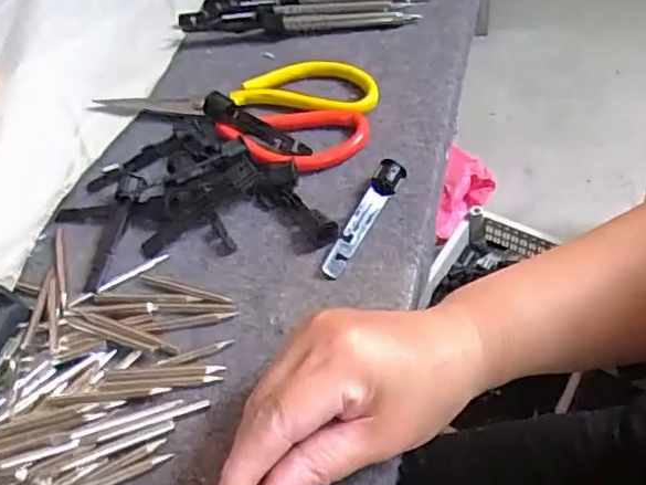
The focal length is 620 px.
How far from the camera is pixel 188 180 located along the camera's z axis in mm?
403

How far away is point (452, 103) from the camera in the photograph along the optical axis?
1.449 feet

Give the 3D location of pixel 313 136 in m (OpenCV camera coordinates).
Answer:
(-0.007, -0.075, 0.435)

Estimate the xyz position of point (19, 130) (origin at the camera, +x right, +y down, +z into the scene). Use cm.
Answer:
(-22.5, -8.3, 47.5)

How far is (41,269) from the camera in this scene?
1.307 ft

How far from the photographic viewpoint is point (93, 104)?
48.7cm

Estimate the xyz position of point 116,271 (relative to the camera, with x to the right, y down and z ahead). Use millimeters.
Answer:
(-124, 17, 387)

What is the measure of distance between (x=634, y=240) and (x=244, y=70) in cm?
32.5

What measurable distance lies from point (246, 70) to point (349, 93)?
3.69 inches

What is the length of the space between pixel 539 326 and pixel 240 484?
148mm

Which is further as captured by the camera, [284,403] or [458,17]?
[458,17]

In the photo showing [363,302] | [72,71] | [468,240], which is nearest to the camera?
[363,302]

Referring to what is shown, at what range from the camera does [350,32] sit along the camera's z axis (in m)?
0.50

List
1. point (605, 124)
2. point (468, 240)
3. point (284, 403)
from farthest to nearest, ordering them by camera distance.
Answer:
point (605, 124) → point (468, 240) → point (284, 403)

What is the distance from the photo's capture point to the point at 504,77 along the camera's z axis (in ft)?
4.47

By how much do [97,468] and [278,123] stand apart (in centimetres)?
24.4

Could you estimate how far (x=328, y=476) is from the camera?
0.25 metres

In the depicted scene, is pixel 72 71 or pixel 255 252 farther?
pixel 72 71

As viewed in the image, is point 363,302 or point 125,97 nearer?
point 363,302

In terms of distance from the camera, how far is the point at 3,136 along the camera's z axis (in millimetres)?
473

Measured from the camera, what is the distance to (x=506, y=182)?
1.14 metres

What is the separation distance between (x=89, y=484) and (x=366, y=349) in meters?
0.15

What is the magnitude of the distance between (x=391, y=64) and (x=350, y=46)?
4.0cm
